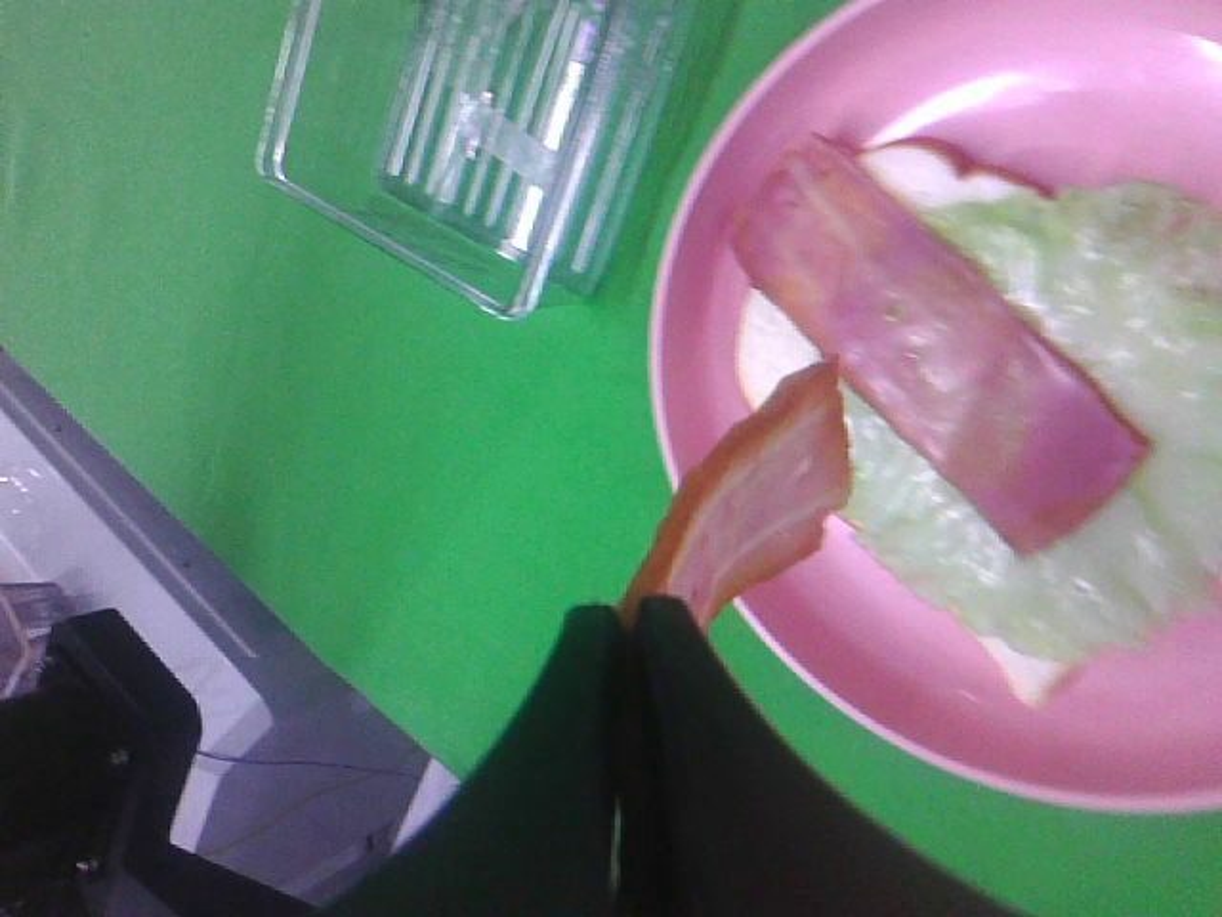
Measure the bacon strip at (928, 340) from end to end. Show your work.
Actual span ~ 12.6 cm
Opposite edges: (768, 179), (1096, 508)
Apparent span = sqrt((1096 - 768)**2 + (508 - 179)**2) = 465 px
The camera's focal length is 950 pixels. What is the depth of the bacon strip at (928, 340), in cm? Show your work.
Depth = focal length * actual span / apparent span = 950 * 12.6 / 465 = 25.7 cm
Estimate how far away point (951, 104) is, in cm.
26.7
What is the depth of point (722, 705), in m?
0.090
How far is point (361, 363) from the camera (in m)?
0.406
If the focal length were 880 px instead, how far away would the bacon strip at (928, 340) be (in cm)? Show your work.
Depth = focal length * actual span / apparent span = 880 * 12.6 / 465 = 23.8 cm
